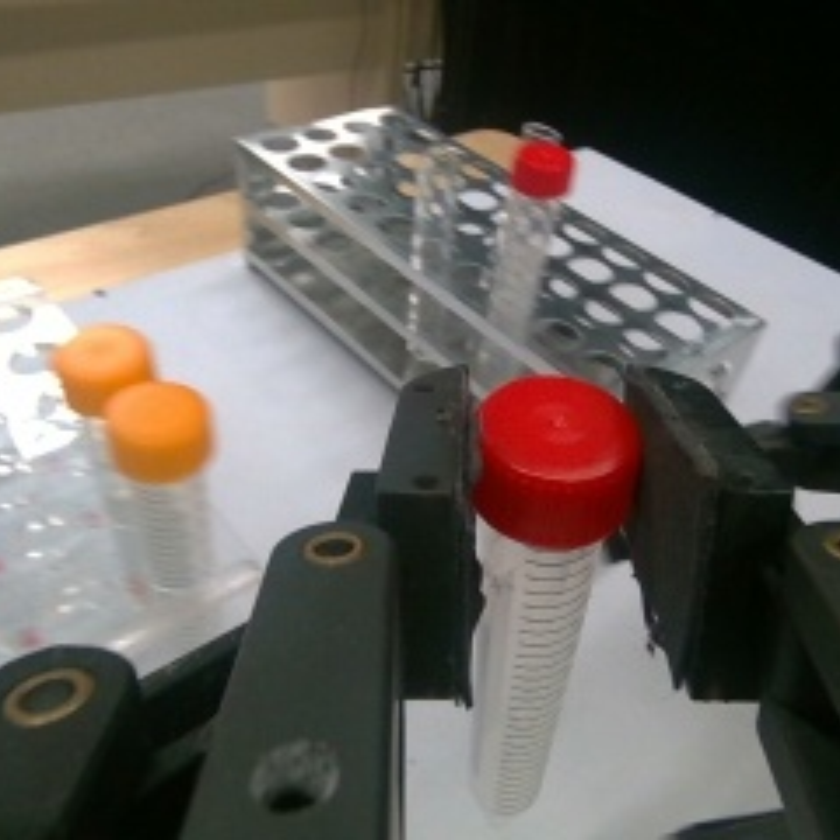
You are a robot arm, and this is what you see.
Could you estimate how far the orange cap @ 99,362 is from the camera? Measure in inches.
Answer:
6.4
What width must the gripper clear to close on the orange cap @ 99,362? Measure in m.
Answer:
0.020
